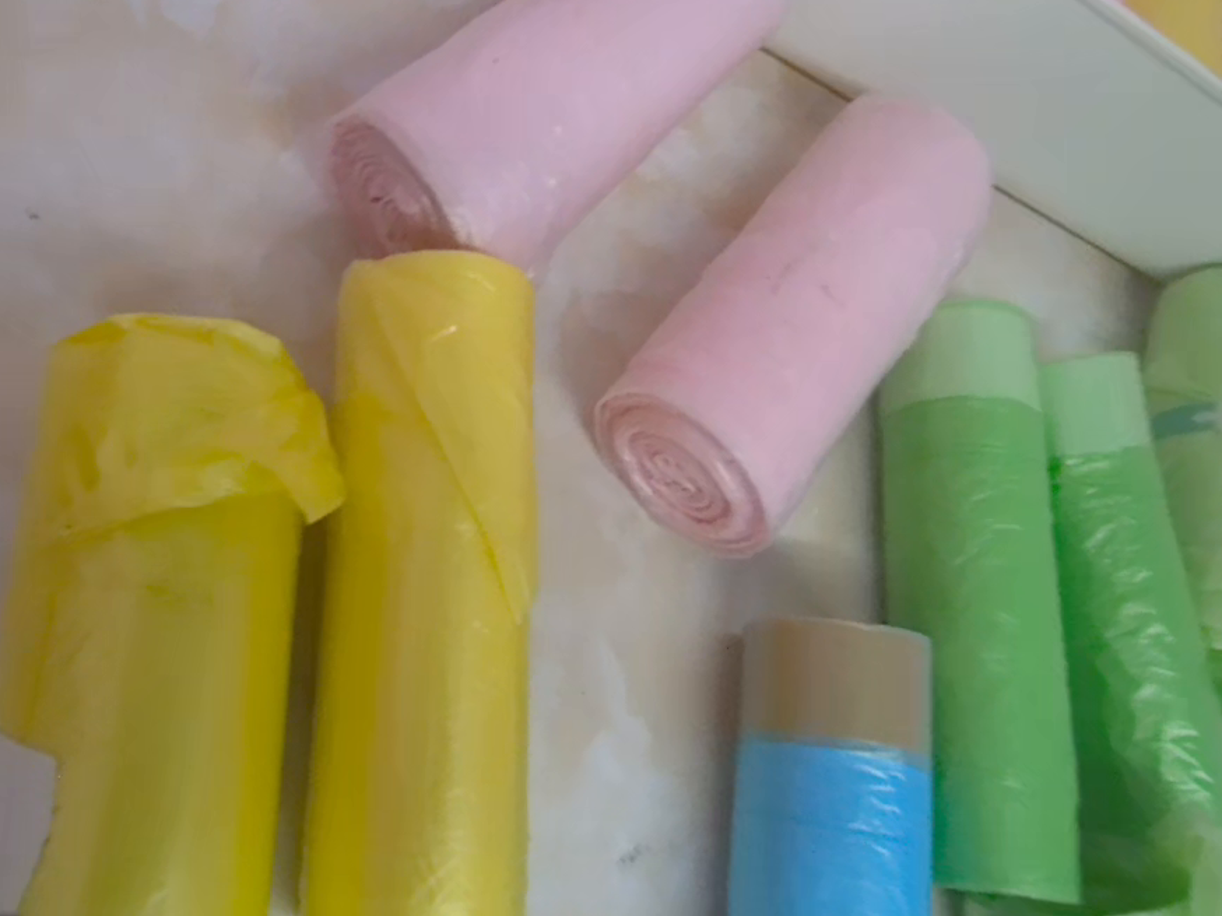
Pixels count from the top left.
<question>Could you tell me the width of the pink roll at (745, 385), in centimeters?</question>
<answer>approx. 4.9 cm</answer>
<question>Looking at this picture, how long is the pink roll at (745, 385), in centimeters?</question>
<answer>approx. 13.4 cm</answer>
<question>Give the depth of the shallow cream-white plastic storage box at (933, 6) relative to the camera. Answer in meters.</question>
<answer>approx. 0.262 m</answer>
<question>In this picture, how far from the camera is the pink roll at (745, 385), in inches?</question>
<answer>approx. 8.3 in</answer>
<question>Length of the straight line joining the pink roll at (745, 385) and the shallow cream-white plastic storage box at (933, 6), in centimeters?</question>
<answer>approx. 13.1 cm</answer>
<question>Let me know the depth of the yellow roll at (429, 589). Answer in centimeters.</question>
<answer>approx. 17.2 cm</answer>
